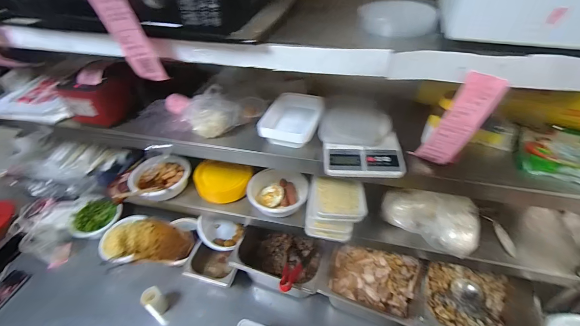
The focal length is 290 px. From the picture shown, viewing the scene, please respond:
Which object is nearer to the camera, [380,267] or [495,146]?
[495,146]

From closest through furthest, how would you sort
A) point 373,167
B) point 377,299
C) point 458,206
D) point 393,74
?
point 393,74 < point 373,167 < point 458,206 < point 377,299

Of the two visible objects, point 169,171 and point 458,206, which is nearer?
point 458,206

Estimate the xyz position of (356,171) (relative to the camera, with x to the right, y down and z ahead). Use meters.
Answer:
(0.133, 0.016, 0.577)

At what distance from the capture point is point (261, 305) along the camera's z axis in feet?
3.00

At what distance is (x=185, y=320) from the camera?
33.30 inches

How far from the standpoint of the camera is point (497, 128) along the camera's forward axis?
62.0cm

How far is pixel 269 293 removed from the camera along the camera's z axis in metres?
0.93

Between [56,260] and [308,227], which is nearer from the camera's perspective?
[308,227]

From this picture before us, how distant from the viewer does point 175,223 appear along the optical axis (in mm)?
1004

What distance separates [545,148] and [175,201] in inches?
37.54

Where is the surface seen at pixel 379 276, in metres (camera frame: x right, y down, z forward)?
(0.265, 0.335, 0.857)

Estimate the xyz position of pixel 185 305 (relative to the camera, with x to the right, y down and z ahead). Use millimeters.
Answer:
(-312, 425, 870)

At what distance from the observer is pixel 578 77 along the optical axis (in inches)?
15.65

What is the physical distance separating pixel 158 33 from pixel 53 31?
1.081 ft

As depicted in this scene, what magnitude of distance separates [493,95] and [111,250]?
107.5 cm

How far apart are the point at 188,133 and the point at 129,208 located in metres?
0.56

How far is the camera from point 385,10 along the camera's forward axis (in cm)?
47.5

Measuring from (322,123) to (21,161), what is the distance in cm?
98.9

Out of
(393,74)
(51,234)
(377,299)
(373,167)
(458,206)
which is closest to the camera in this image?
(393,74)

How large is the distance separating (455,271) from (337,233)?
1.435ft

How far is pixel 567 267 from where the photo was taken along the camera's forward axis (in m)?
0.70

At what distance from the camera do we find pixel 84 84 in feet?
2.25
